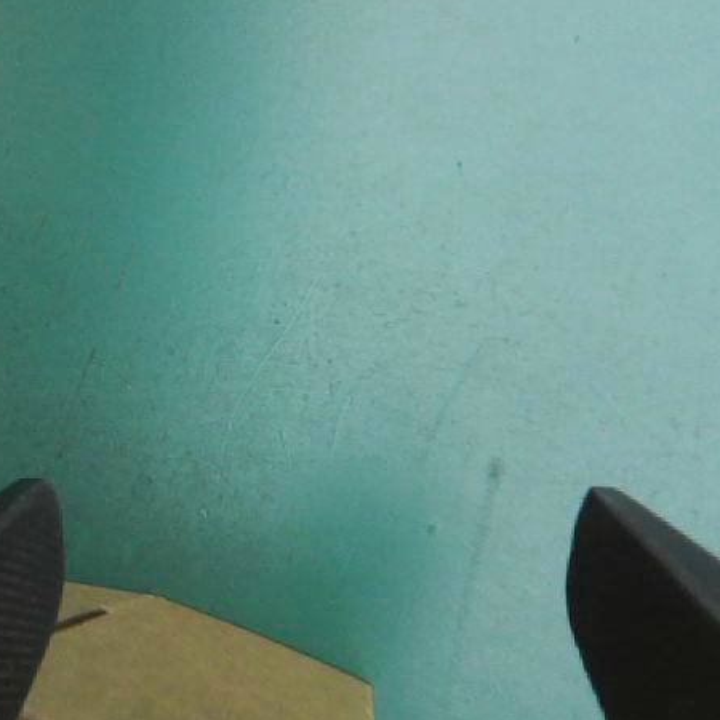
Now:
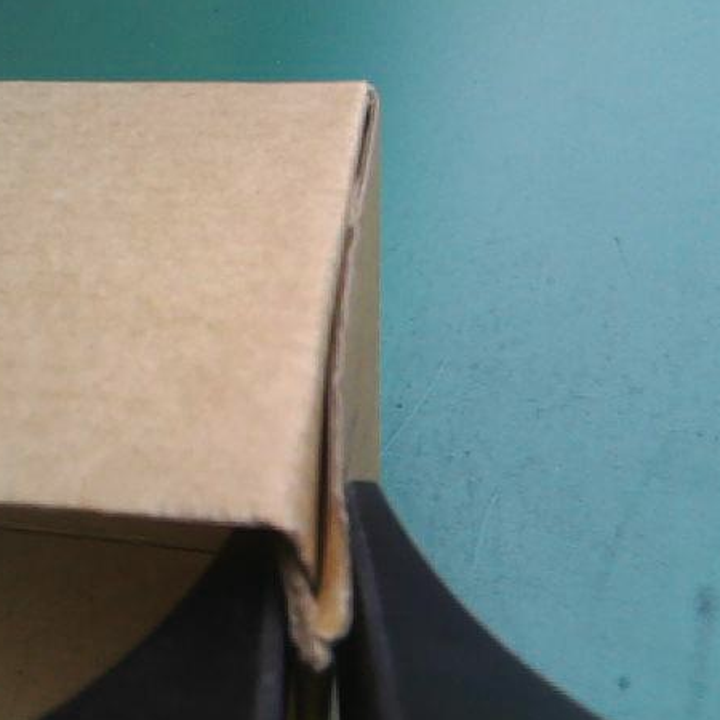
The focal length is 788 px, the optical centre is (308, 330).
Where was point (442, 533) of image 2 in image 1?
[308, 426]
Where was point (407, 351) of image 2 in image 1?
[282, 272]
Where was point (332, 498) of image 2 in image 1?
on the gripper
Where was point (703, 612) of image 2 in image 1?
[492, 476]
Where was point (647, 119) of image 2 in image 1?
[498, 34]
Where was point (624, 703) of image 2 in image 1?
[432, 541]
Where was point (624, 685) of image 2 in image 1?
[432, 530]
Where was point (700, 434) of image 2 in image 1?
[506, 340]
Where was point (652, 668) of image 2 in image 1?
[452, 516]
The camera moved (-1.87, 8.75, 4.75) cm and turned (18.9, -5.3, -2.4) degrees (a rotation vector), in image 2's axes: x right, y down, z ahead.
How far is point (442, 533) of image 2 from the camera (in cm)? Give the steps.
Same point in image 1: (308, 426)
Lens distortion: small
With the camera's turn undone = (308, 426) rotated by (-18.9, 5.3, 2.4) degrees = (375, 714)
Parallax in y = 714 − 533 = 181 px
Pixels from centre = 714 − 330 = 384 px
Depth = (focal length × move down − pixels from centre × move ahead) / parallax = (788 × 8.75 − 384 × 4.75) / 181 = (6895 − 1824) / 181 = 5071 / 181 = 28.0 cm
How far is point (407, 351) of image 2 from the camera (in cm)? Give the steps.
Same point in image 1: (282, 272)
Lens distortion: small
With the camera's turn undone = (282, 272) rotated by (-18.9, 5.3, 2.4) degrees = (353, 537)
Parallax in y = 537 − 351 = 186 px
Pixels from centre = 537 − 330 = 207 px
Depth = (focal length × move down − pixels from centre × move ahead) / parallax = (788 × 8.75 − 207 × 4.75) / 186 = (6895 − 983.25) / 186 = 5911.75 / 186 = 31.8 cm
